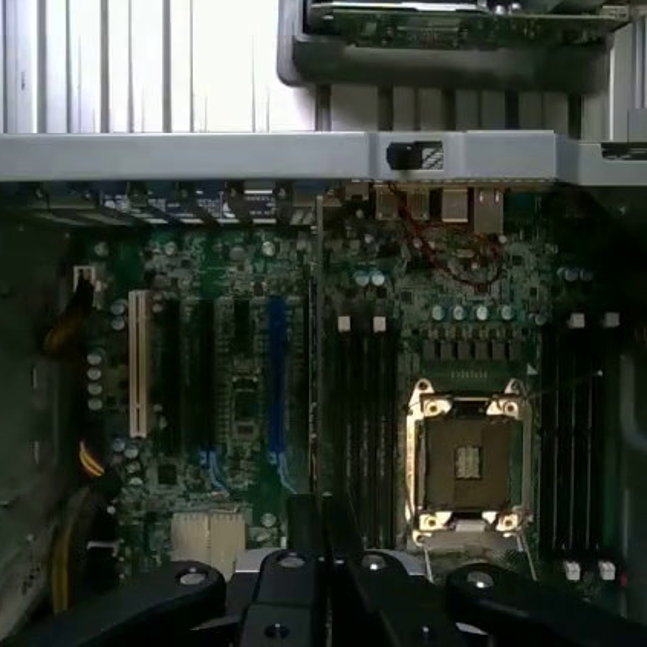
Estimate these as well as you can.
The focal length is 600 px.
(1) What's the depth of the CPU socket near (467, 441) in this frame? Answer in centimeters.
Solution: 36.5 centimeters
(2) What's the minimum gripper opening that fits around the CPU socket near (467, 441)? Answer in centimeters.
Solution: 7.7 centimeters
